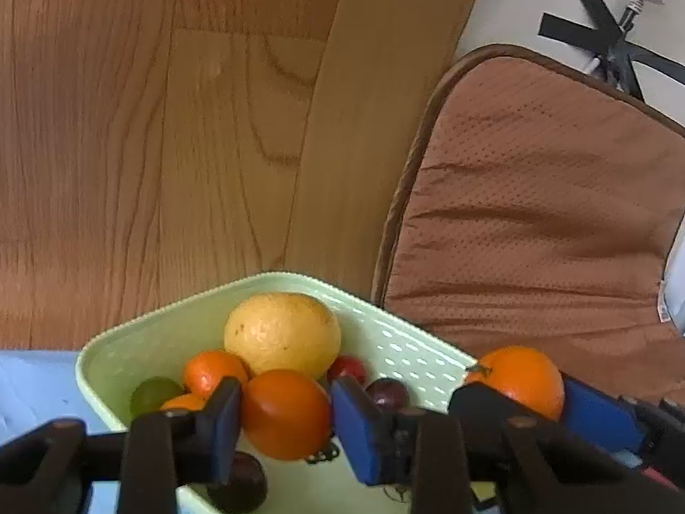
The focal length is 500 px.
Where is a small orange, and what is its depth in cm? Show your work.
Position in the image: (286, 412)
Endpoints: (286, 369), (286, 461)
Size in the image = 461 - 369 = 92 px
True size ~ 2.8 cm
Depth = focal length * true size / size in the image = 500 * 2.8 / 92 = 15.2 cm
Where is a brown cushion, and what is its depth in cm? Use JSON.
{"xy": [538, 227], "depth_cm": 37.9}
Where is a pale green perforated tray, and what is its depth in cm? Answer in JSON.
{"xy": [417, 348], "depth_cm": 28.7}
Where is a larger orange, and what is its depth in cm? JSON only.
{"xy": [521, 379], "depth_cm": 15.8}
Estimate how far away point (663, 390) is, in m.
0.325
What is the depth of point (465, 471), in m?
0.078
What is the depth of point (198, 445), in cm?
10.5
